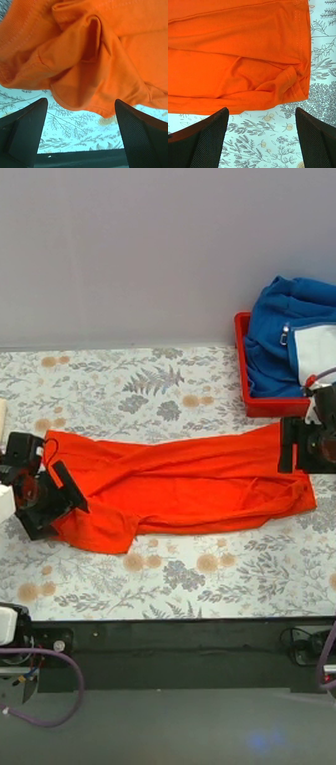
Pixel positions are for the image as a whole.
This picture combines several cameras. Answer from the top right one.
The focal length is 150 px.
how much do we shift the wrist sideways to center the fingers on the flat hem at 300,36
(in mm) Estimate: 59 mm to the right.
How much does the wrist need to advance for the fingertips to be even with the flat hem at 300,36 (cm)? Approx. 12.8 cm.
